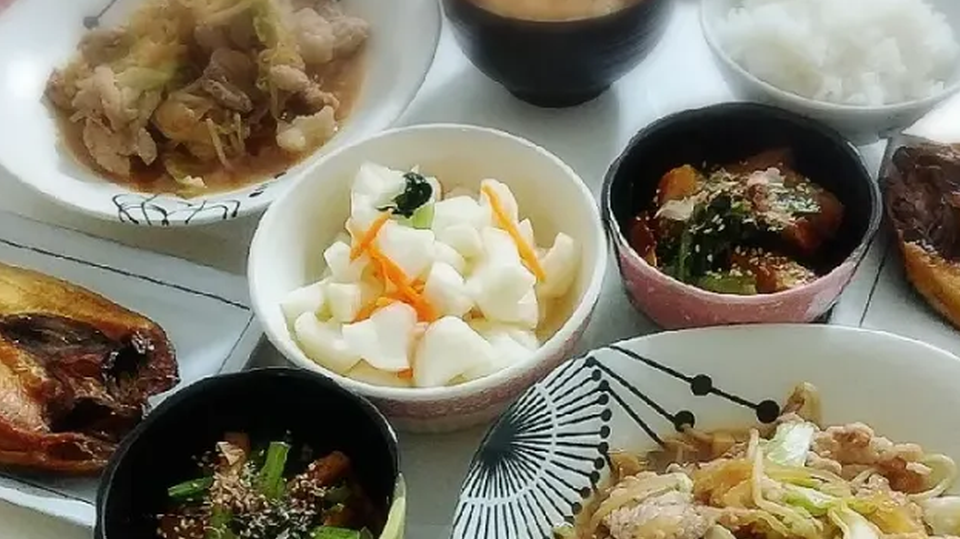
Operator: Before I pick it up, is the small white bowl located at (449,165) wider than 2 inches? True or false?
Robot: True
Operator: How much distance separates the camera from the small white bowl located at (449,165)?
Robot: 23.8 inches
